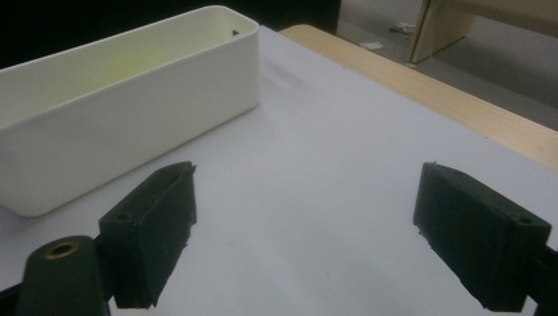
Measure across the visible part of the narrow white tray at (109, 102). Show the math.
Physical span ~ 13.0 cm
Edge pixels: (106, 39), (143, 161)
Span in pixels = sqrt((143 - 106)**2 + (161 - 39)**2) = 127 px
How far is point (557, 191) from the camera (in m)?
0.256
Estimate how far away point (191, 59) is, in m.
0.259
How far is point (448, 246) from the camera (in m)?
0.083
